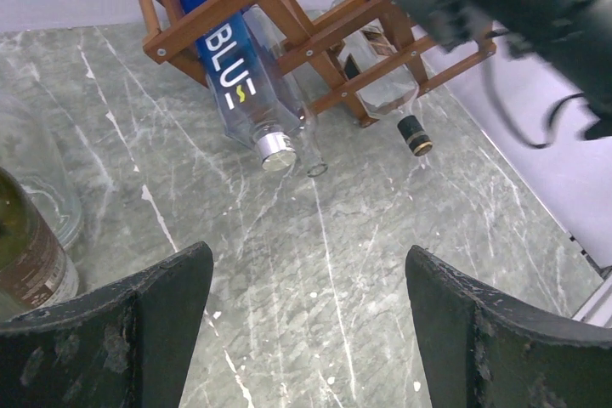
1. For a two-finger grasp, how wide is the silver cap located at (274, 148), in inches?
Roughly 1.2 inches
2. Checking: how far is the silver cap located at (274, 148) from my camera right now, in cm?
Roughly 32.6 centimetres
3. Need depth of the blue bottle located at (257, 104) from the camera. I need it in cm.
Roughly 32.6 centimetres
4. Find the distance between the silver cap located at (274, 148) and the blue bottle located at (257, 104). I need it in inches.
Roughly 1.7 inches
